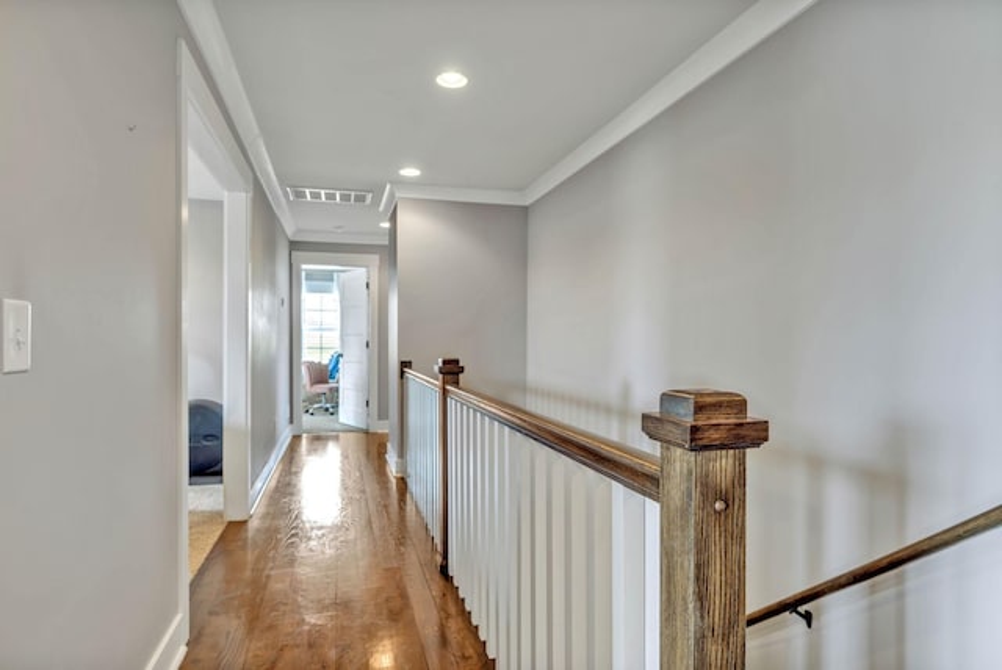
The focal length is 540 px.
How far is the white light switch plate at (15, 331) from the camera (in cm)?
96.4
